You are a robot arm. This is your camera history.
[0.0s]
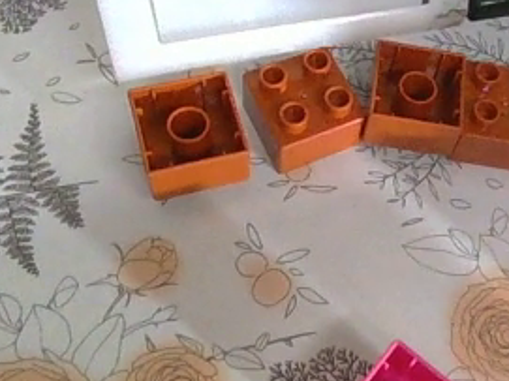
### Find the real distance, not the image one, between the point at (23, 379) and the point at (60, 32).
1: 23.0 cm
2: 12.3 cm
2

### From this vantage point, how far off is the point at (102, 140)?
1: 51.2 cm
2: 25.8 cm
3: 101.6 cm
2

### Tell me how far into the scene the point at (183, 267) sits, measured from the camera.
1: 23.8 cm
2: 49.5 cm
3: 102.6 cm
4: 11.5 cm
1

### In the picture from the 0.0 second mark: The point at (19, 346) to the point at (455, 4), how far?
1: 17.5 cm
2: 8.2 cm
1

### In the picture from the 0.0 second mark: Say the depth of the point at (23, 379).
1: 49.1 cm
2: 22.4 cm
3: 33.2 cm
2

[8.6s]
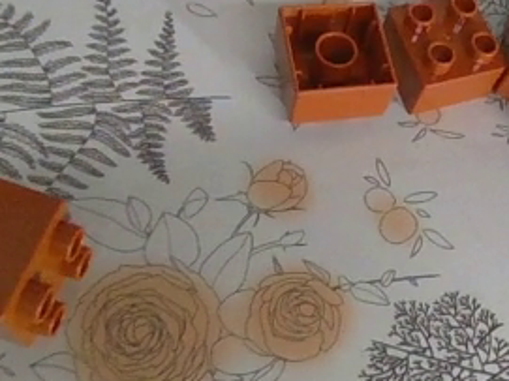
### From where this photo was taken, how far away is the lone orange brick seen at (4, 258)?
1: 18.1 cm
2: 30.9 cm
1

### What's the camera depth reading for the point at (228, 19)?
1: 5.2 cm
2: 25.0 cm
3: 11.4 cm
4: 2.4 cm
2

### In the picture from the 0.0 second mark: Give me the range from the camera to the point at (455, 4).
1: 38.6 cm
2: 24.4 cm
2

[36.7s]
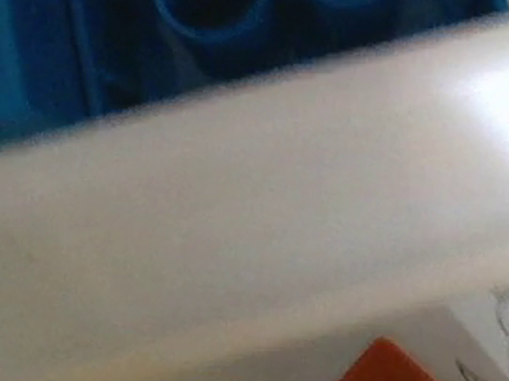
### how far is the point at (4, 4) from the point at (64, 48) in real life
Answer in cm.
1.0 cm.

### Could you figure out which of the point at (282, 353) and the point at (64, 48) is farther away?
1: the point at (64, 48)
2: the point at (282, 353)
2

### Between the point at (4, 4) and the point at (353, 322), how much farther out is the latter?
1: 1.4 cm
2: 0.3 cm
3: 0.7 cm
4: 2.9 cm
4

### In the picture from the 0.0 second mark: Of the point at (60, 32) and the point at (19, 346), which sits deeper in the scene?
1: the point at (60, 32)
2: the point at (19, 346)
1

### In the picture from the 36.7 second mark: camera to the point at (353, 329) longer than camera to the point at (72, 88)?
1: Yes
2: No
1

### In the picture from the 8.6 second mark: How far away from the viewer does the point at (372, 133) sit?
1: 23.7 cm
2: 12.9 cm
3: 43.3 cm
1

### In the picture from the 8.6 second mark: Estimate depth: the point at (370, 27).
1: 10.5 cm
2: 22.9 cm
2

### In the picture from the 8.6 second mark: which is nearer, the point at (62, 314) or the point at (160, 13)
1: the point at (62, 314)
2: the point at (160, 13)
1

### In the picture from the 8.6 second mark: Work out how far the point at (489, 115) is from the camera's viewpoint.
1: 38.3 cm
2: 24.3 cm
2

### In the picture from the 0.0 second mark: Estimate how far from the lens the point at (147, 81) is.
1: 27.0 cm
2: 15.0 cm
1

